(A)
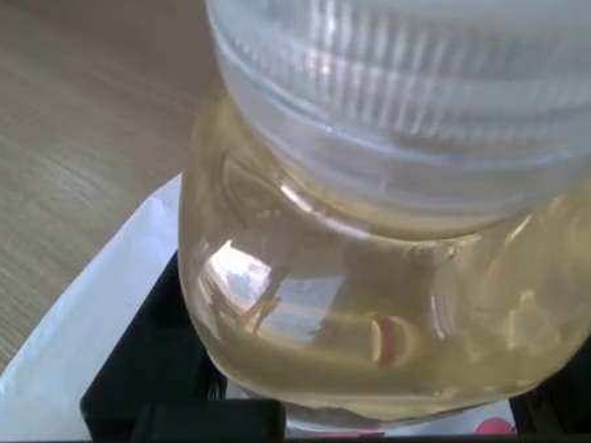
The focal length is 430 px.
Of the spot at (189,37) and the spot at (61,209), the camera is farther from the spot at (189,37).
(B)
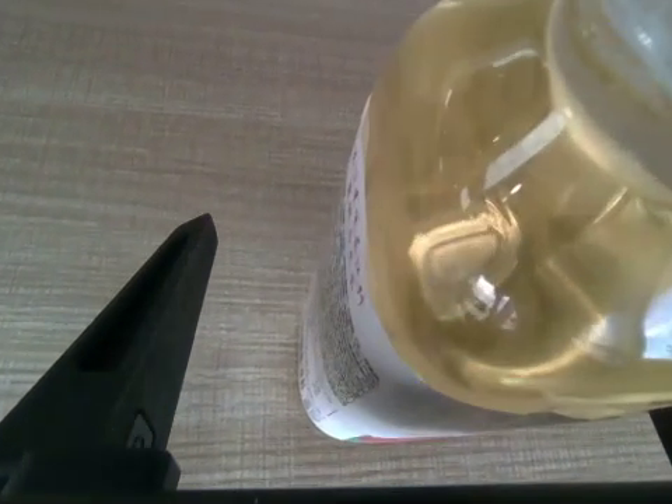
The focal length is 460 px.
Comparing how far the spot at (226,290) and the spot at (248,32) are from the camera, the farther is the spot at (248,32).
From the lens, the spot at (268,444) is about 15.9 cm away.
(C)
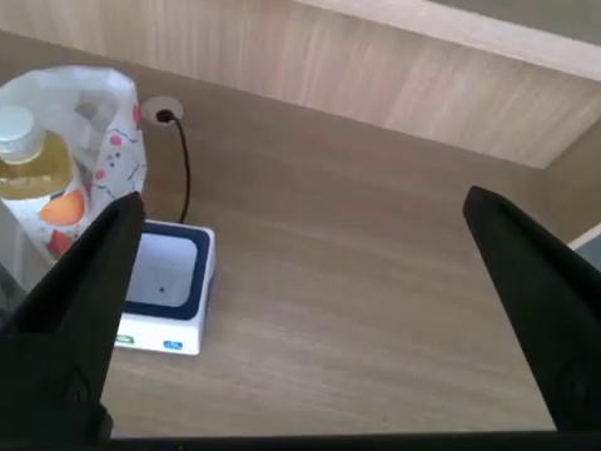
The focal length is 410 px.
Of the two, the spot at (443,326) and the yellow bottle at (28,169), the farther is the spot at (443,326).
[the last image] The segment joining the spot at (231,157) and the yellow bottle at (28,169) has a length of 27.4 cm.
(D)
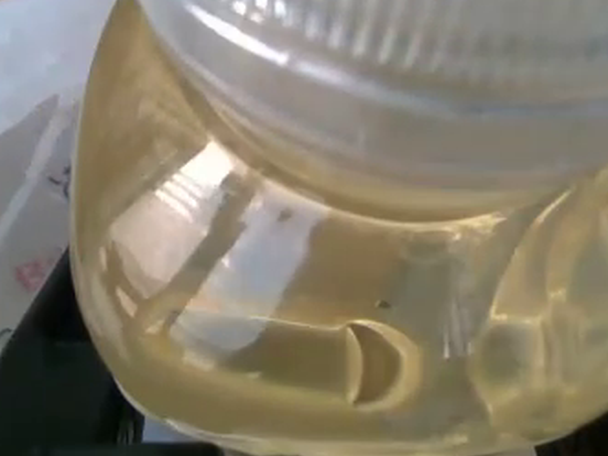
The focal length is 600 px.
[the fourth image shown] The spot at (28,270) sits 33.4 cm from the camera.
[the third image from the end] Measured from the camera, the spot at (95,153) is 19.5 cm away.
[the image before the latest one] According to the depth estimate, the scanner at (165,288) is 35.7 cm from the camera.
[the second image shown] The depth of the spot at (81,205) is 18.3 cm.
